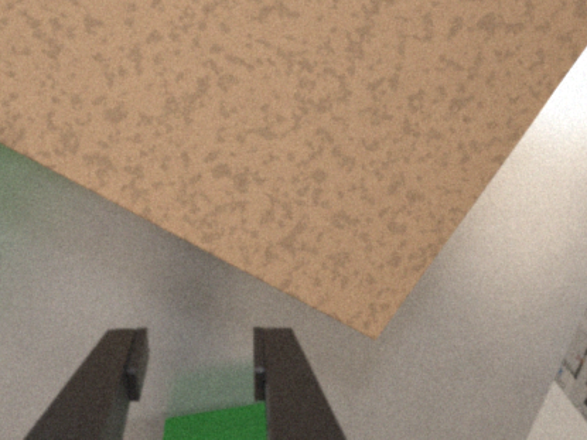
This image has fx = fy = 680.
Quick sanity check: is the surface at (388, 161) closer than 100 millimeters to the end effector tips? no
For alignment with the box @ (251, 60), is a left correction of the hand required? no
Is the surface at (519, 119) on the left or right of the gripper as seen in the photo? right
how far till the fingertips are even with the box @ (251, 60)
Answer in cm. around 12 centimeters
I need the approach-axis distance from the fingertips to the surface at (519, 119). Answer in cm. around 12 centimeters
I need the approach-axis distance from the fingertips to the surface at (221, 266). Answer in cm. around 14 centimeters
